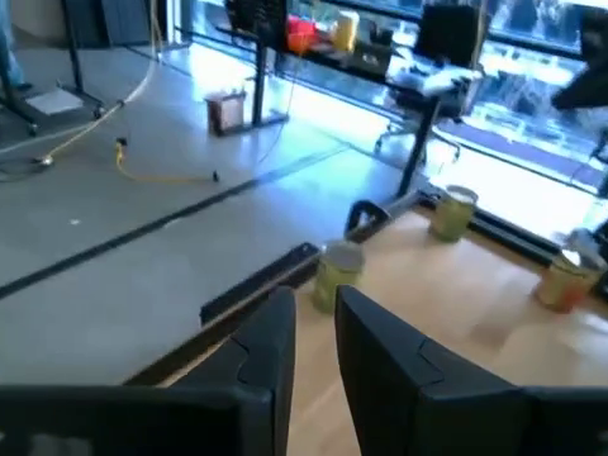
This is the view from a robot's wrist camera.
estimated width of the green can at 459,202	2.6 inches
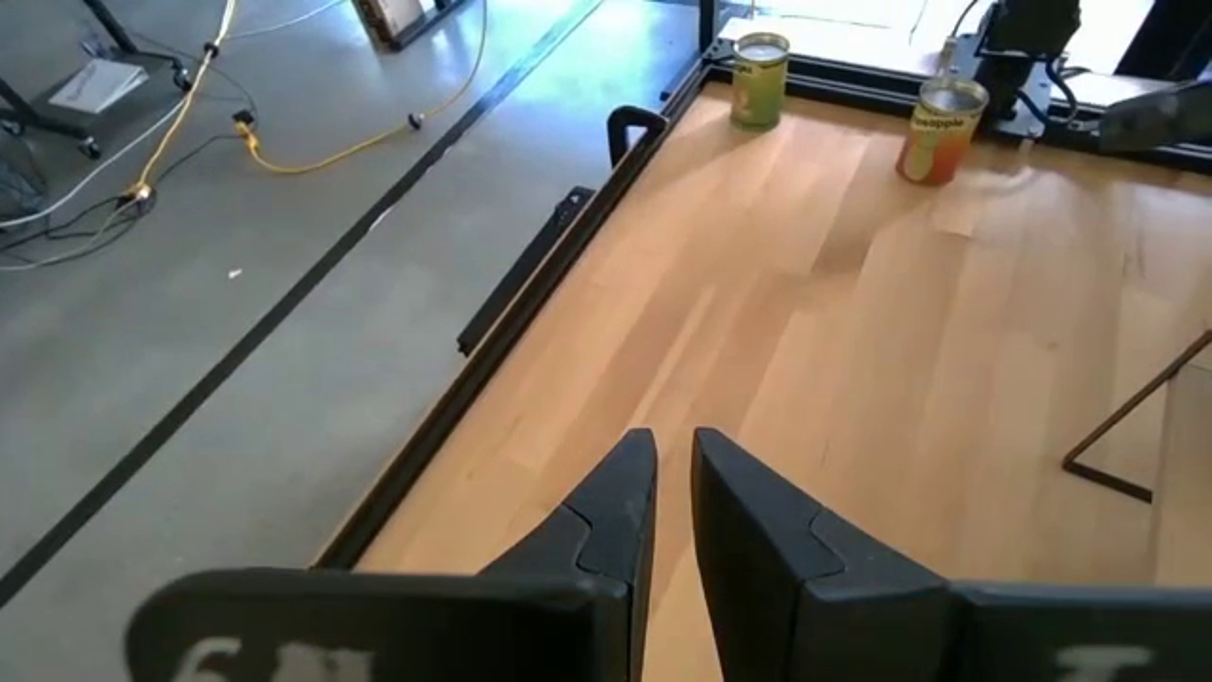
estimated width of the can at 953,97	2.5 inches
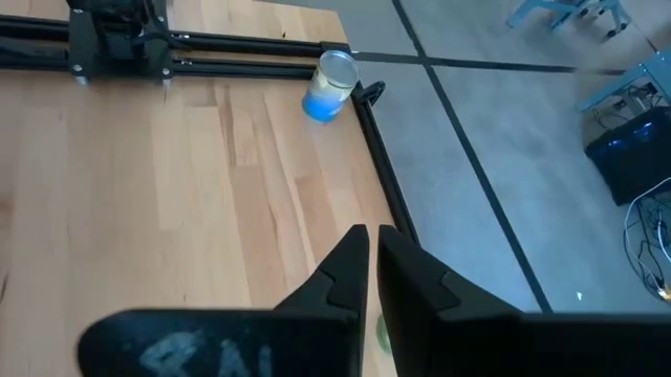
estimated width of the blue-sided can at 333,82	2.4 inches
